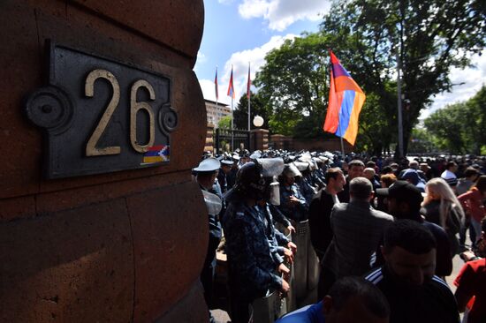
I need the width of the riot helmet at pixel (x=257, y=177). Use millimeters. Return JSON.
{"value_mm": 304}
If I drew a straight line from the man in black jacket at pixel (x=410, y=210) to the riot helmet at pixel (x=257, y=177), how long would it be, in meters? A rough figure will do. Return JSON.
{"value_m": 1.14}
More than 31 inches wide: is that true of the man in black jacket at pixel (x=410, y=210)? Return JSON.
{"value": false}
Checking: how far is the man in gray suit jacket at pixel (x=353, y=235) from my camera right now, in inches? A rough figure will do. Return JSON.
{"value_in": 106}
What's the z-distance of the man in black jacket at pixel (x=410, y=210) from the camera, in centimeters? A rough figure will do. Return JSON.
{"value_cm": 253}
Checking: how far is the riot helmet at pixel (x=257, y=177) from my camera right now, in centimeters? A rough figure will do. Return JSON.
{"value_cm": 252}
